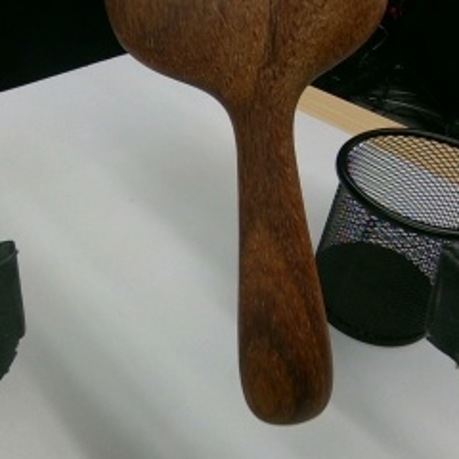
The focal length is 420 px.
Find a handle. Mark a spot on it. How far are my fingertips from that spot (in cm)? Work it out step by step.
Where the fingertips would meet: pixel (219, 253), depth ≈ 11.2 cm
Handle: pixel (284, 345), depth ≈ 12.7 cm
Ahead = object depth - fingertip depth = 12.7 - 11.2 = 1.5 cm
Right of the fingertips ≈ 2.1 cm
Down from the fingertips ≈ 2.9 cm
Distance = √(ahead² + right² + down²) = √(1.5² + 2.1² + 2.9²) = 3.9 cm
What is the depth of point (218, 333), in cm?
25.4
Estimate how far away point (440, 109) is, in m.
1.468
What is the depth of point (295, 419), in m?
0.133
